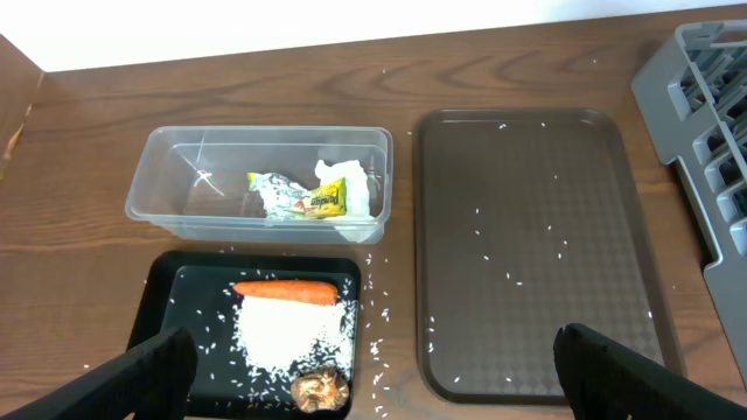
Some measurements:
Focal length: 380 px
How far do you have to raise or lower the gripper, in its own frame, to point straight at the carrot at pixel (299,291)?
22.4 cm down

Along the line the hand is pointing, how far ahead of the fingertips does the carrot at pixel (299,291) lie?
30.6 cm

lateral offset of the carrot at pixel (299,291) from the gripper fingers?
9.5 cm left

